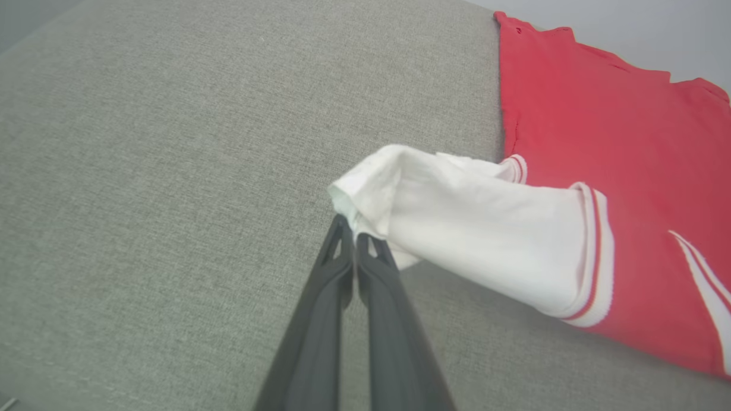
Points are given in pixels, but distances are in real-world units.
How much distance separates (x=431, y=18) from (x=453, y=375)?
13.03 inches

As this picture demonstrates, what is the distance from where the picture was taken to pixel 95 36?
0.220 m

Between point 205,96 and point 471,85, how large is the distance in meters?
0.211

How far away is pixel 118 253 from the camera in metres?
0.152

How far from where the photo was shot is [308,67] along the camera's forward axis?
8.95 inches

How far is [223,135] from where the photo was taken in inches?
7.36

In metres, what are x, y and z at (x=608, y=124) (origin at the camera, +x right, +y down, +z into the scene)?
(0.224, -0.075, 0.256)

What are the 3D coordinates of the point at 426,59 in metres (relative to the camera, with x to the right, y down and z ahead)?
(0.055, -0.132, 0.257)

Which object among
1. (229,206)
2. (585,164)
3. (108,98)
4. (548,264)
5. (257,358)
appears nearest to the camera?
(548,264)

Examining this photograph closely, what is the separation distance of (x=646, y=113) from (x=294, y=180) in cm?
34.8

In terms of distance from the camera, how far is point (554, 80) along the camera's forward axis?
0.277 metres

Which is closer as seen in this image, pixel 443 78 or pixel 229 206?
pixel 229 206

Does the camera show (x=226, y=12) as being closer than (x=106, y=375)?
No

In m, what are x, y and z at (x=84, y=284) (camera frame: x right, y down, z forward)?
(-0.144, 0.041, 0.144)

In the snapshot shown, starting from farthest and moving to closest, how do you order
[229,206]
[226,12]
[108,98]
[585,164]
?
[226,12]
[585,164]
[108,98]
[229,206]

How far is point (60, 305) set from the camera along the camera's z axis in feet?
0.458

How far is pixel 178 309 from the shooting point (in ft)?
0.478

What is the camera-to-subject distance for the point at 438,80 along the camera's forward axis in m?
0.243

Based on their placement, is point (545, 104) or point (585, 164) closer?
point (585, 164)

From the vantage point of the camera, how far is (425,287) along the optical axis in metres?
0.164

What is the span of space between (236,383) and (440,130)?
197 millimetres

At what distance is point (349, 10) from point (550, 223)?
276 millimetres

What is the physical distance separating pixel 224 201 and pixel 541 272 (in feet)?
0.543
